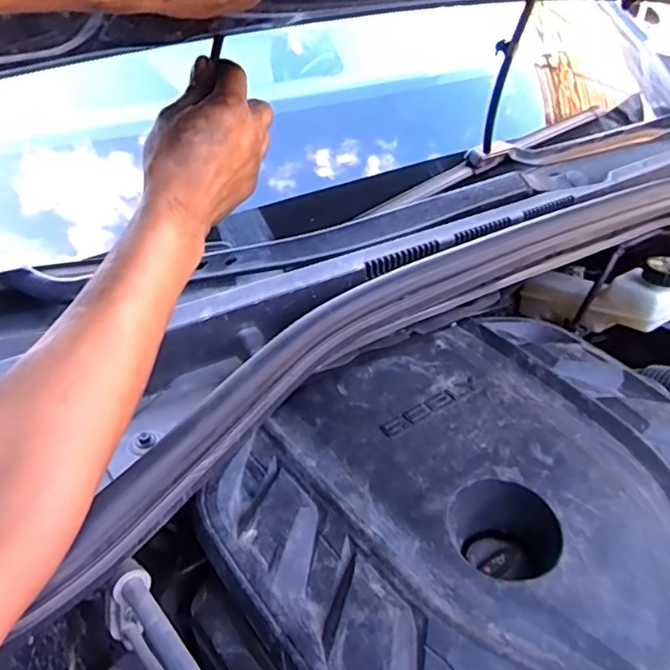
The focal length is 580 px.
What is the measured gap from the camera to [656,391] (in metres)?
0.649

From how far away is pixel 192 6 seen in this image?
0.882 feet

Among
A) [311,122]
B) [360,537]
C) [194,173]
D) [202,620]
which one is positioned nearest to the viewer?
[194,173]

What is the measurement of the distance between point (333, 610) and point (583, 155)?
66.8 centimetres

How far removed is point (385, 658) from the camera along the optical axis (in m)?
0.397

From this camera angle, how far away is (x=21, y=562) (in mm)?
246

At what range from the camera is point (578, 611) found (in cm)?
43.4

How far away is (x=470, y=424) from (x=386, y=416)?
83 millimetres

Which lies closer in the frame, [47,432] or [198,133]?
[47,432]

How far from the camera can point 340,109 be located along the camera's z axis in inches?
63.45

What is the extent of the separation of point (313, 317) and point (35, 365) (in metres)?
0.208

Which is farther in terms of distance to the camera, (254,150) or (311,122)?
(311,122)

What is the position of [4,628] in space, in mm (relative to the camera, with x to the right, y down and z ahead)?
(-147, 131, 245)

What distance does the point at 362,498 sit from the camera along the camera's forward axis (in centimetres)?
50.8

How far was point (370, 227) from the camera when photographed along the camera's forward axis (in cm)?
57.6

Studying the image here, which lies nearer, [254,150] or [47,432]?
[47,432]

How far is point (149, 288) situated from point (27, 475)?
132mm

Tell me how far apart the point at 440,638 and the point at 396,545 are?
0.081 m

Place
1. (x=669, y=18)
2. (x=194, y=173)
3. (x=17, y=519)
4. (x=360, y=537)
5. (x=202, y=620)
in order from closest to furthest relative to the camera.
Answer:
(x=17, y=519) → (x=194, y=173) → (x=360, y=537) → (x=202, y=620) → (x=669, y=18)

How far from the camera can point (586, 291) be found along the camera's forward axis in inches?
32.78

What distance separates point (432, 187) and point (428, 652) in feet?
1.537

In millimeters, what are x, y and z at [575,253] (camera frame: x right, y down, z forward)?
(276, -91, 679)

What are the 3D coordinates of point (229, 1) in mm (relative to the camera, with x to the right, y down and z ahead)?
(-48, -150, 276)
